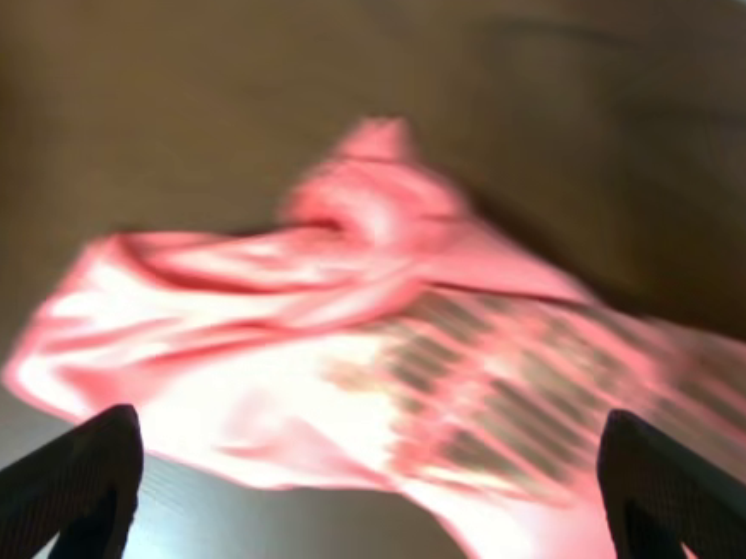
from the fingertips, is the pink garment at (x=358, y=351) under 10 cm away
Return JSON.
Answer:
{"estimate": false}
